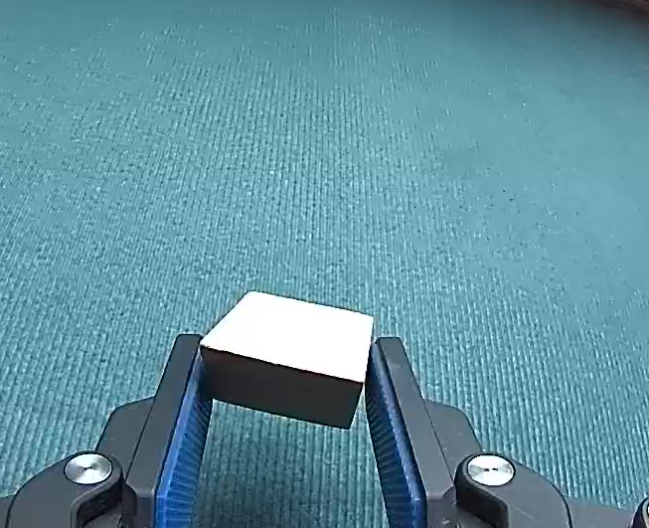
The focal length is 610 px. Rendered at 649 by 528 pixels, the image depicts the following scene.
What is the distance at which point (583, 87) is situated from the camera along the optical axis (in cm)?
30.1

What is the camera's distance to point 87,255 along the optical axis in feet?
0.54

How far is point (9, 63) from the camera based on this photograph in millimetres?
204

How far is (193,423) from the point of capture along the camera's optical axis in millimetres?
102

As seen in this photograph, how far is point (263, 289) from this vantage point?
0.571 feet

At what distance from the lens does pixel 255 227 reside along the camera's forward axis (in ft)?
0.61

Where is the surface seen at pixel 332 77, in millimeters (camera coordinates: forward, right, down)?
(247, 4, -77)

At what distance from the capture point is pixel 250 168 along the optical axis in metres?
0.20

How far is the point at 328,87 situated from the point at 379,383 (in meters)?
0.16

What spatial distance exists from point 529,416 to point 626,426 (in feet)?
0.12

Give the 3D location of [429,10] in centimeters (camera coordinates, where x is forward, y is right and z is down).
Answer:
(30.7, 5.9, -13.5)

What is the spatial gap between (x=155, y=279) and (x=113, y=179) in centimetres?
4.0

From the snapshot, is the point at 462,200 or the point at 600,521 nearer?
the point at 600,521

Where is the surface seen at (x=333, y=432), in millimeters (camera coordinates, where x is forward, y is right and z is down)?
(153, 3, 43)

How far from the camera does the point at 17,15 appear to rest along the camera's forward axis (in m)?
0.22

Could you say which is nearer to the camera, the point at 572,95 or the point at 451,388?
the point at 451,388

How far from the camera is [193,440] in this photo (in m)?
0.10

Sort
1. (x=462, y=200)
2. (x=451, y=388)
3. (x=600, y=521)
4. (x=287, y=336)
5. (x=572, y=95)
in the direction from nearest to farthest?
(x=600, y=521)
(x=287, y=336)
(x=451, y=388)
(x=462, y=200)
(x=572, y=95)

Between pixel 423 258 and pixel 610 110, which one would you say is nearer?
pixel 423 258

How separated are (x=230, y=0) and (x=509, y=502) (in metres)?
0.25

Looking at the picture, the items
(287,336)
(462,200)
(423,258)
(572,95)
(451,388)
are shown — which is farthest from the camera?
(572,95)

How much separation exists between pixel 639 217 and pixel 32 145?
0.798ft

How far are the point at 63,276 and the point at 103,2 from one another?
148mm
